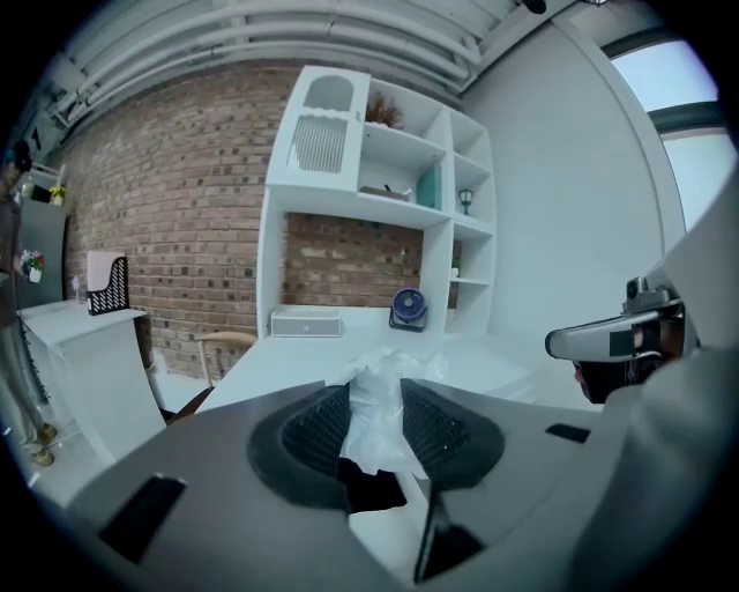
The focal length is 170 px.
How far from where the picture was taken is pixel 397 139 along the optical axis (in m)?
0.599

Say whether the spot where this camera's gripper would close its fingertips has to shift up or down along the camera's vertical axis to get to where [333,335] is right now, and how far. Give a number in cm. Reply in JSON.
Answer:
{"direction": "down", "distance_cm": 10.5}

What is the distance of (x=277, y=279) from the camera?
0.676 meters

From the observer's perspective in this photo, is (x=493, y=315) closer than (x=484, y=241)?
No

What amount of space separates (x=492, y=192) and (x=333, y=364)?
1.065 meters

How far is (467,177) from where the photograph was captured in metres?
0.792

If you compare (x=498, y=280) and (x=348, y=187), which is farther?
(x=498, y=280)

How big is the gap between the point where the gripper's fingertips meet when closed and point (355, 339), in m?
0.537

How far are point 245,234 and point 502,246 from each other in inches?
55.27

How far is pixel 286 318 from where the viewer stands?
1.856 feet

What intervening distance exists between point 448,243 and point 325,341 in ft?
2.040

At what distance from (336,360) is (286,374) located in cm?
14.1

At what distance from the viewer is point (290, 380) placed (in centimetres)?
33.7

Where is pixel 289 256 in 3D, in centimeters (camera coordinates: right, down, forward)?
(-40.2, -17.7, 79.0)

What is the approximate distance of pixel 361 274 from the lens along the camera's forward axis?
910 mm

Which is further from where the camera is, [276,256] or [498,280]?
[498,280]

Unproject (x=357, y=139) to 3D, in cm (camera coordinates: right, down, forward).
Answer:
(-5.3, -55.1, 50.8)

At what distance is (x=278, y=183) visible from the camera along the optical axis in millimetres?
465

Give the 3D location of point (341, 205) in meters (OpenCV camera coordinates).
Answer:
(-0.123, -0.348, 0.647)

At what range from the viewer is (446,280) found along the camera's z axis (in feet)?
2.293

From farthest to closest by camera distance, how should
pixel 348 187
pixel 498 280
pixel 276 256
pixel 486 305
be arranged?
pixel 498 280 → pixel 486 305 → pixel 276 256 → pixel 348 187

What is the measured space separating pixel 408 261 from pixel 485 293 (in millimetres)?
450

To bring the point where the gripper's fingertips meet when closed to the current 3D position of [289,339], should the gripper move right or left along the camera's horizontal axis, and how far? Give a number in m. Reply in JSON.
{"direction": "left", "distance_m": 0.291}

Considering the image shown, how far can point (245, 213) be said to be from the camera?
0.708m

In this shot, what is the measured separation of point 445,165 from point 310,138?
58.1cm

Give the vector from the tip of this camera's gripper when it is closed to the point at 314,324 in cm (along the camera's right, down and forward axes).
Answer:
(-21.2, 6.0, 48.5)

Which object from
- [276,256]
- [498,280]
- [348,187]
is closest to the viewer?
[348,187]
